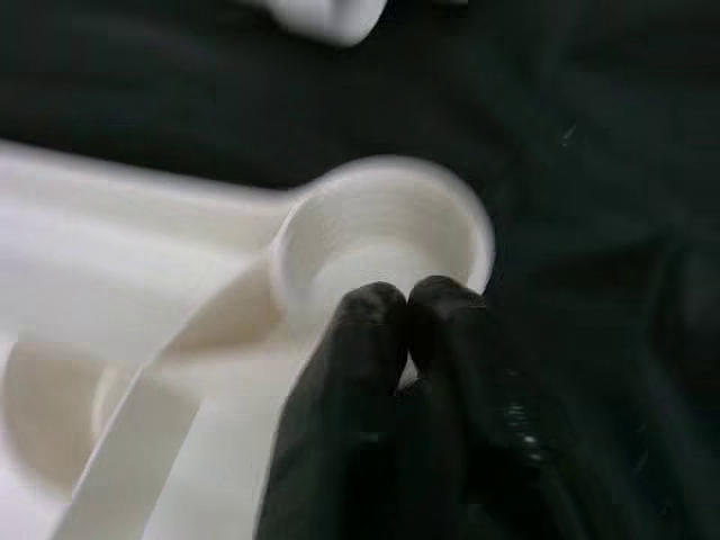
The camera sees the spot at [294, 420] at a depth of 6.3 cm.
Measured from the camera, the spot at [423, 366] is 8.3 cm away.
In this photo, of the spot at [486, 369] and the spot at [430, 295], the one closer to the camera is the spot at [486, 369].
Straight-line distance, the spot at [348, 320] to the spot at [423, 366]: 1.9 cm.
